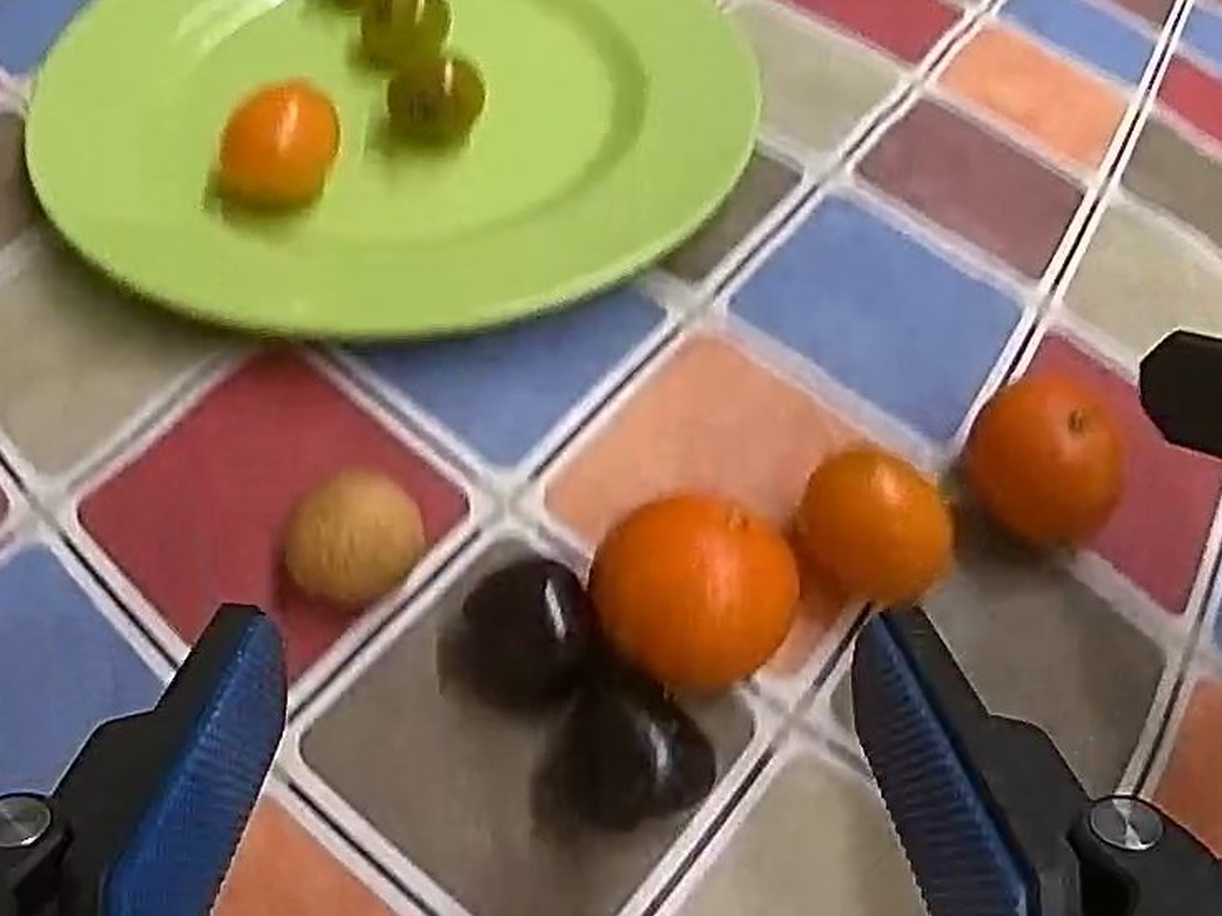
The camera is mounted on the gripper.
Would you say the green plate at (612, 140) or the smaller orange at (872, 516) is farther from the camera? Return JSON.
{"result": "green plate"}
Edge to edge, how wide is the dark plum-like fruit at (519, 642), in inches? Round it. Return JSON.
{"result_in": 1}
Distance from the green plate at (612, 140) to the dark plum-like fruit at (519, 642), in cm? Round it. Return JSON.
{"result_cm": 16}
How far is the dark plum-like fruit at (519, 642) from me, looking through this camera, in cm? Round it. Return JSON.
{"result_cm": 18}
